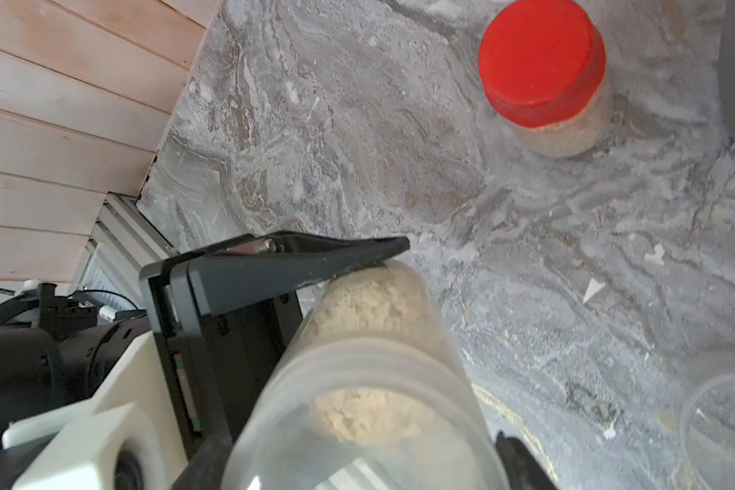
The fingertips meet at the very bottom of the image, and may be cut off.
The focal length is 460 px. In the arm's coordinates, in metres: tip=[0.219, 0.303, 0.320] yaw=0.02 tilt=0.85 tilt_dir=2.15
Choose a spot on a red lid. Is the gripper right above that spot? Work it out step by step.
Red lid: pixel (543, 52)
Where the gripper would land: (371, 465)
Offset right in the image ~ 0.013 m
Offset up in the image ~ 0.165 m
Image right, in the arm's axes = (cos(yaw), sin(yaw)) = (cos(0.02), sin(0.02)) = (1.000, 0.020)
Image up, in the arm's axes = (-sin(yaw), cos(yaw)) = (-0.020, 1.000)
Move = offset right * image right + offset up * image up = 0.013 * (1.000, 0.020) + 0.165 * (-0.020, 1.000) = (0.010, 0.165) m
New position = tip + move = (0.219, 0.303) + (0.010, 0.165) = (0.229, 0.468) m
Distance to move = sqrt(0.010**2 + 0.165**2) = 0.165 m
Lined up (within 0.02 m)? 0.165 >= 0.02, so no
